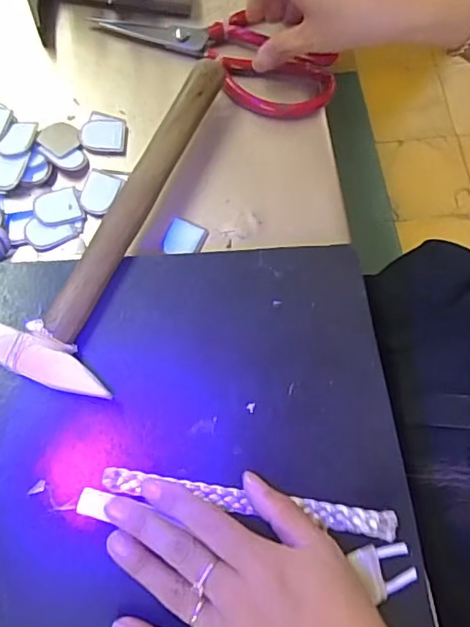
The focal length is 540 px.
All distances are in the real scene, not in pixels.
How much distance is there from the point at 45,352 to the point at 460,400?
0.273 meters

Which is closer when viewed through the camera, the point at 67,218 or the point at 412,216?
the point at 67,218

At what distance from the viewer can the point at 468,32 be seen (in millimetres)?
328

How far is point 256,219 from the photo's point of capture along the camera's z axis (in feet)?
1.285

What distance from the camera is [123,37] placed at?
418mm

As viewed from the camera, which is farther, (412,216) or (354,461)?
(412,216)

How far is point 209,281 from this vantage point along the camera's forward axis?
351mm

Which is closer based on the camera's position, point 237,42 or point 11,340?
point 11,340

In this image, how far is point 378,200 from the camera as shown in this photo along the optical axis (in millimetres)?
1199

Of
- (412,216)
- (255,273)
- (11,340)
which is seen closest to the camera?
(11,340)

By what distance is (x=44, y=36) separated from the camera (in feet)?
1.359

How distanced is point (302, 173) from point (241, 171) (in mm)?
47

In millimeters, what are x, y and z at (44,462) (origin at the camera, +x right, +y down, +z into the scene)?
(-113, 87, 316)

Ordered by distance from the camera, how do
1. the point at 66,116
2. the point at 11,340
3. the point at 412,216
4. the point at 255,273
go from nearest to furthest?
the point at 11,340
the point at 255,273
the point at 66,116
the point at 412,216

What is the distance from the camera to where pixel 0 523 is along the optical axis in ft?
1.002

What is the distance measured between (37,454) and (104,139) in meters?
0.226

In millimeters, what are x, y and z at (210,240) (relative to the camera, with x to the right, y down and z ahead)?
(-18, -52, 383)

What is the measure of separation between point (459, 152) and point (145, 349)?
3.810 ft

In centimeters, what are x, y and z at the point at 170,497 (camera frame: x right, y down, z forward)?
(-3.6, 10.2, 30.2)

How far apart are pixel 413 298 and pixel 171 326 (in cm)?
21.9

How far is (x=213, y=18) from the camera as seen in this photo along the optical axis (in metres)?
0.439

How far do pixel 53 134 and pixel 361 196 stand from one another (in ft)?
3.008

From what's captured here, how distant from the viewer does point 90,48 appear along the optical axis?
0.420 m
